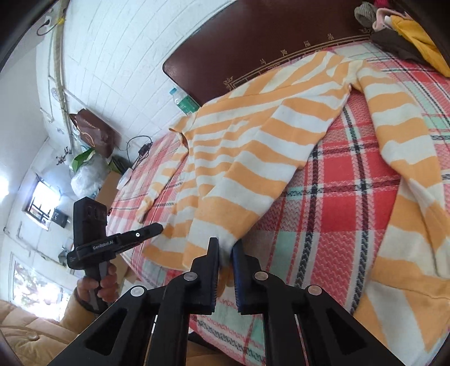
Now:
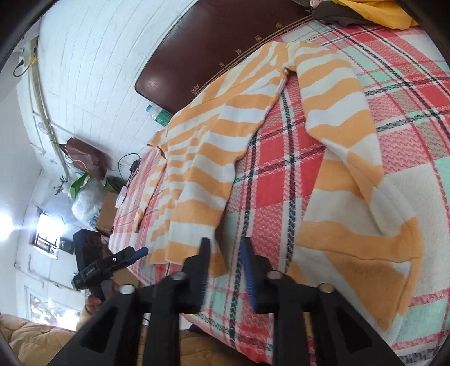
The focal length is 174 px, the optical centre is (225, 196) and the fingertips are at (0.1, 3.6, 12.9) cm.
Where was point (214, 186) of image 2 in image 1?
[263, 193]
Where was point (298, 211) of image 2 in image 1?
[370, 244]
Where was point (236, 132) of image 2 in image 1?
[292, 137]
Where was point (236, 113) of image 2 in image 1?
[293, 117]
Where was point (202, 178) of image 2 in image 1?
[249, 180]
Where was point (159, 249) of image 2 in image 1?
[175, 253]
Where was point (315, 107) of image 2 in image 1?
[391, 138]
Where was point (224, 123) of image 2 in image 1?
[278, 123]
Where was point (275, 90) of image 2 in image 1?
[338, 104]
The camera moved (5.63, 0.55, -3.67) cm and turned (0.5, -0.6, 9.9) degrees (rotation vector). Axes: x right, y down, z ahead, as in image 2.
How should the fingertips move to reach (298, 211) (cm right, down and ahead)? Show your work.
Same point in image 1: (370, 244)
Lens distortion: too large to triangulate
Depth by eye ≈ 12.8 cm
Right of the camera ≈ 5.7 cm
Down from the camera ≈ 1.2 cm
Offset = (right, down, depth) - fingertips = (5.7, 1.2, 12.8) - (0.1, 3.6, 12.9) = (5.6, -2.4, -0.1) cm
Between the fingers? no
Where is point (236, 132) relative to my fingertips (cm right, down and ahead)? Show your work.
Same point in image 1: (292, 137)
Lens distortion: too large to triangulate
Depth by eye ≈ 22.9 cm
Right of the camera ≈ 1.5 cm
Down from the camera ≈ -8.9 cm
Offset = (right, down, depth) - fingertips = (1.5, -8.9, 22.9) - (0.1, 3.6, 12.9) = (1.4, -12.5, 10.0) cm
Between the fingers? no
